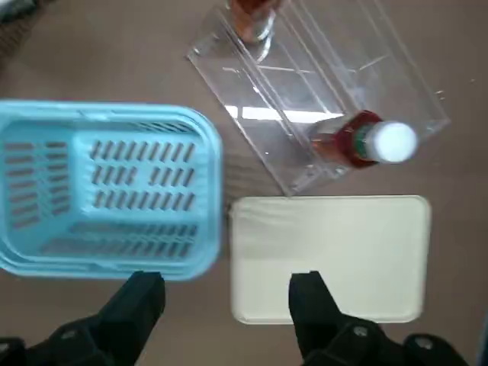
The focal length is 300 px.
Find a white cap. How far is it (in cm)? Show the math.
Location: (392, 141)
Endpoints: (391, 121), (391, 162)
Span in the image = 162 - 121 = 41 px
Actual span: about 3.8 cm
Distance = focal length * actual span / span in the image = 300 * 3.8 / 41 = 27.8 cm
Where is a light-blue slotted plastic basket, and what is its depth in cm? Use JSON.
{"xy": [110, 192], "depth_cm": 56.2}
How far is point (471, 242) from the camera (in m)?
0.575
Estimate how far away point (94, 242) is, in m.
0.469
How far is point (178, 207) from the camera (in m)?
0.566
